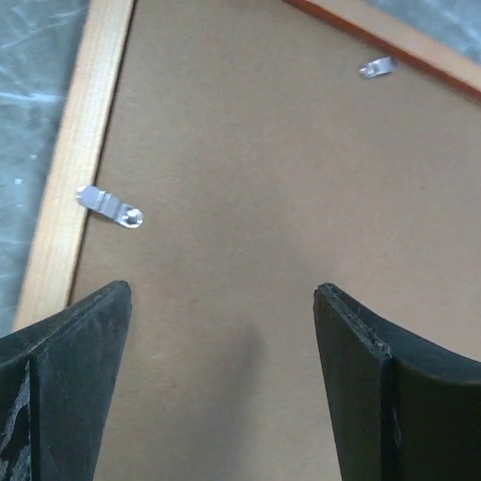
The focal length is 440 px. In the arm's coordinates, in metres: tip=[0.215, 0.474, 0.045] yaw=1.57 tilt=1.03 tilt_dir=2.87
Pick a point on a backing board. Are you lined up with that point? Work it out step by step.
Backing board: at (327, 200)
Going straight down, the gripper lands at: (201, 291)
Error right in the picture ~ 0.060 m
Error up in the picture ~ 0.041 m
Picture right, in the arm's axes = (cos(yaw), sin(yaw)) = (cos(1.57), sin(1.57)) = (0.001, 1.000)
Picture up, in the arm's axes = (-sin(yaw), cos(yaw)) = (-1.000, 0.001)
Move = error right * picture right + error up * picture up = 0.060 * (0.001, 1.000) + 0.041 * (-1.000, 0.001) = (-0.041, 0.060) m
Target = tip + move = (0.215, 0.474) + (-0.041, 0.060) = (0.174, 0.534) m
Distance to move = sqrt((-0.041)**2 + 0.060**2) = 0.073 m
Lined up (within 0.02 m)? 0.073 >= 0.02, so no
